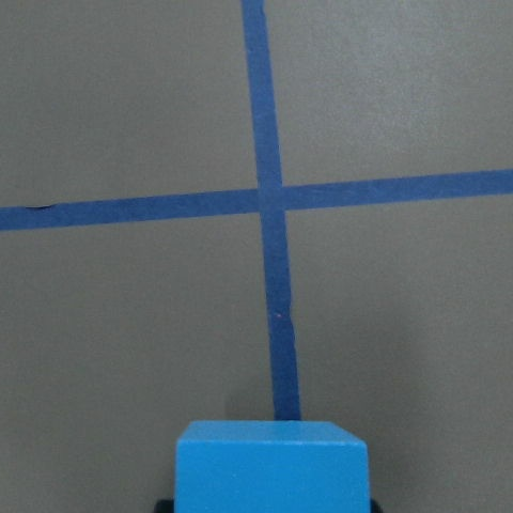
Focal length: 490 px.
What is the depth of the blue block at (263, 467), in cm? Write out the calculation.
Real size ≈ 4.9 cm
Opposite edges: (176, 467), (367, 467)
Size in pixels = 367 - 176 = 191 px
Distance = focal length · real size / size in pixels = 490 · 4.9 / 191 = 12.6 cm
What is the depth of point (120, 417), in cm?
18.8
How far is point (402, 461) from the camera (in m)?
0.18
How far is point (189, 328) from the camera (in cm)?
19.1
